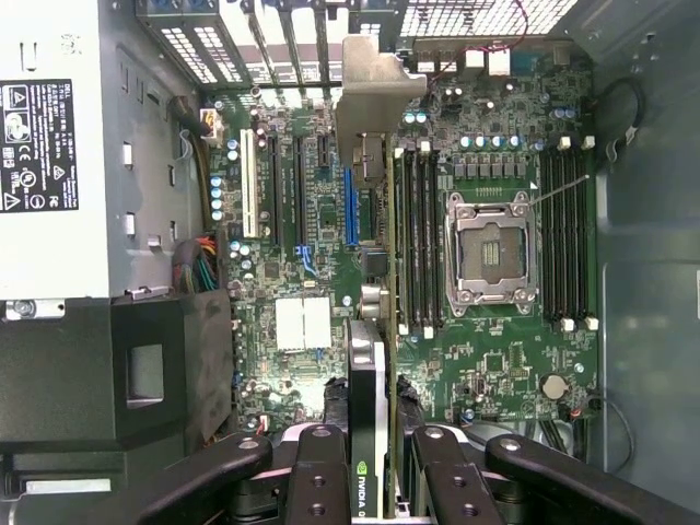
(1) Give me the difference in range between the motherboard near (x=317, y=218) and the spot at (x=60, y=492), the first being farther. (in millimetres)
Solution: 133 mm
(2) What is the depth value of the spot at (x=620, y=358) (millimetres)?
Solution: 337 mm
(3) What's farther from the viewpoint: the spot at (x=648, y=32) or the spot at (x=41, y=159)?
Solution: the spot at (x=648, y=32)
